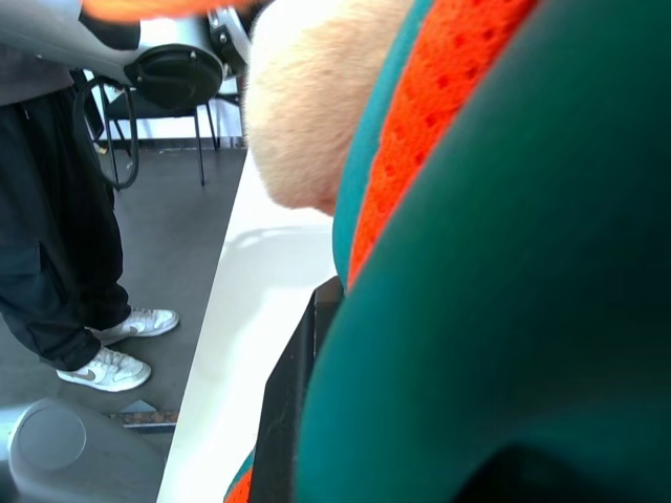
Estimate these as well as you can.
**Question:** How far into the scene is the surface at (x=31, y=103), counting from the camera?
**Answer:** ~73.6 centimetres.

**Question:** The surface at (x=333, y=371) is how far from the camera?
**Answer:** ~6.4 centimetres.

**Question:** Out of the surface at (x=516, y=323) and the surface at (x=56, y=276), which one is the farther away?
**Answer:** The surface at (x=56, y=276).

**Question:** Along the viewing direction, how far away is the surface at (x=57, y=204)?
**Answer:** ~82.0 centimetres.

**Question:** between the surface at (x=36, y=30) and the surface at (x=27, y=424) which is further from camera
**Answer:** The surface at (x=27, y=424).

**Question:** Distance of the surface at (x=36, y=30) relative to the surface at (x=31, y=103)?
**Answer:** ~60.6 centimetres.

